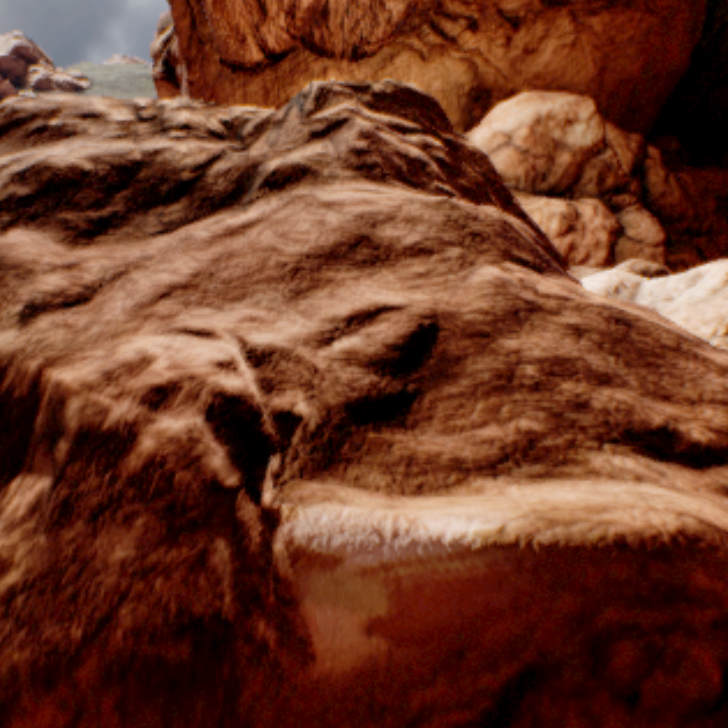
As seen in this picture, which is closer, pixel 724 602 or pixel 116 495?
pixel 724 602

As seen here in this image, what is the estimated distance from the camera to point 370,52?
3024 cm

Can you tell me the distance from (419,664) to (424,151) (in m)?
10.5

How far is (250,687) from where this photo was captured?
5.27 metres

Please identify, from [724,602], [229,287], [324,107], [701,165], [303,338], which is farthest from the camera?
[701,165]

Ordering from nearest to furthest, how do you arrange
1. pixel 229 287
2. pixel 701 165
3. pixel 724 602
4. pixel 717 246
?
1. pixel 724 602
2. pixel 229 287
3. pixel 717 246
4. pixel 701 165

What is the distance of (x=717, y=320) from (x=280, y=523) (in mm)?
10739

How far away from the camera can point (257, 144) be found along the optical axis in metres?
13.1

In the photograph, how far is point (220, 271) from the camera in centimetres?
839

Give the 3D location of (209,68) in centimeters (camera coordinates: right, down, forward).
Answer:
(-702, -1322, 3208)

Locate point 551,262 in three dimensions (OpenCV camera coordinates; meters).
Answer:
(2.49, -1.41, 10.49)

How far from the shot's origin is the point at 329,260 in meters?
8.51

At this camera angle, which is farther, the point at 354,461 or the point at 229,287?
the point at 229,287

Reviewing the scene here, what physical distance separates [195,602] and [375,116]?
36.0 feet

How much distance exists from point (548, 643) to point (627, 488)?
1518mm

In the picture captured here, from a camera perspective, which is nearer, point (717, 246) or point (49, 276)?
point (49, 276)

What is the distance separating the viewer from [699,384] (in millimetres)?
7776

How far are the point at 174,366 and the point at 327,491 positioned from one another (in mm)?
2020

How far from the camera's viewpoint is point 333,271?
27.2 feet

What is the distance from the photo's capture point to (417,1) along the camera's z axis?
28822 mm

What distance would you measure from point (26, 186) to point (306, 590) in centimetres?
861

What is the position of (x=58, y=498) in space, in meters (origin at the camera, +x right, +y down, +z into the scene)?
(-2.83, 1.23, 6.54)

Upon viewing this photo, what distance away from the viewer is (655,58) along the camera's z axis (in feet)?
114
